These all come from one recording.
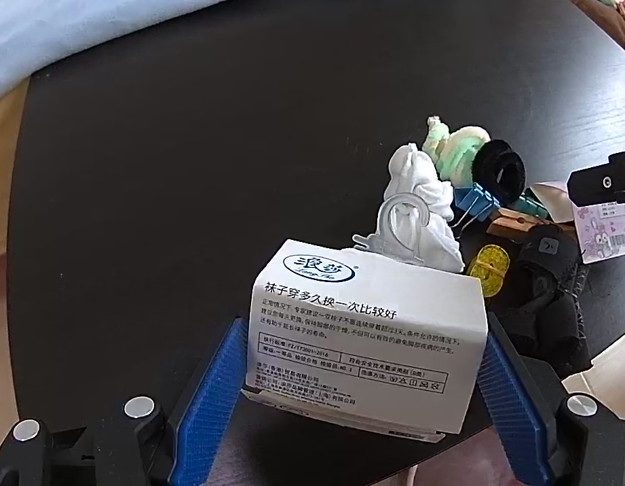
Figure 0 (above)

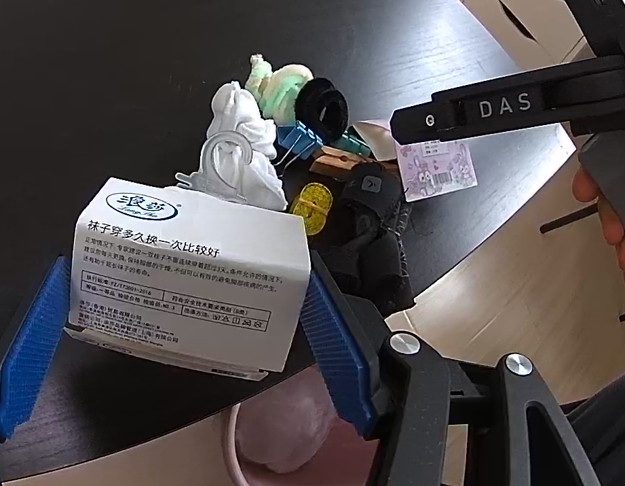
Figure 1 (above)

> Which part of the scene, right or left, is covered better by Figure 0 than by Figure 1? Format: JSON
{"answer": "left"}
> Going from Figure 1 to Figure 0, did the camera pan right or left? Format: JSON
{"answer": "left"}
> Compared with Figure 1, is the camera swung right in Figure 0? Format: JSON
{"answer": "no"}
